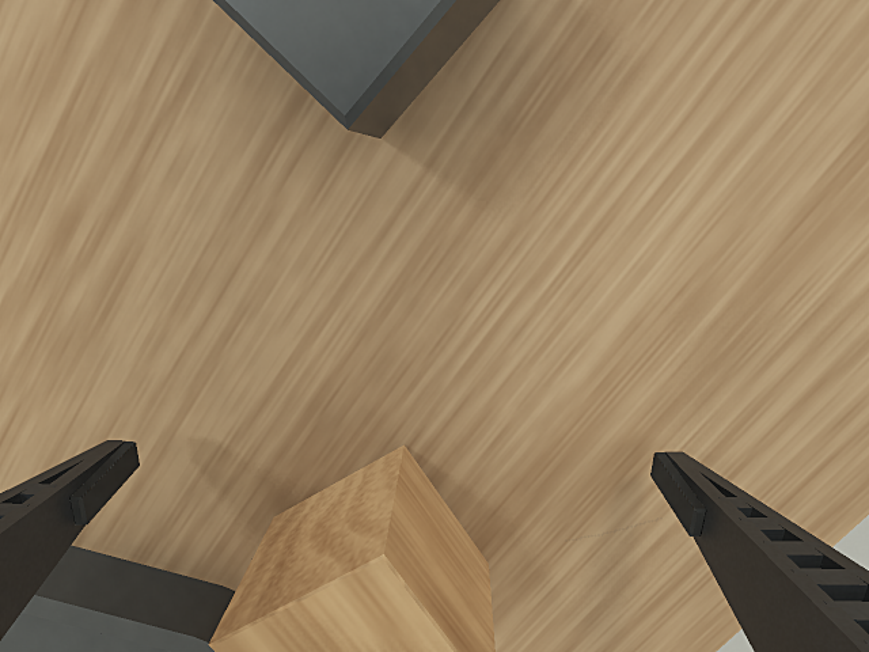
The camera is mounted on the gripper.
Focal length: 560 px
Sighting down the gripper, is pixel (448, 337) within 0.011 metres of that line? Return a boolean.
False
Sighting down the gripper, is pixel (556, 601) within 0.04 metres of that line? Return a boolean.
False
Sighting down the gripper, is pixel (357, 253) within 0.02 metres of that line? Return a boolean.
False
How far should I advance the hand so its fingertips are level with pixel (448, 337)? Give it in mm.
14 millimetres.
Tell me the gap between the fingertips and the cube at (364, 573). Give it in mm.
27 millimetres.
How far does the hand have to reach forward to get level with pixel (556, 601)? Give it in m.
0.010 metres.
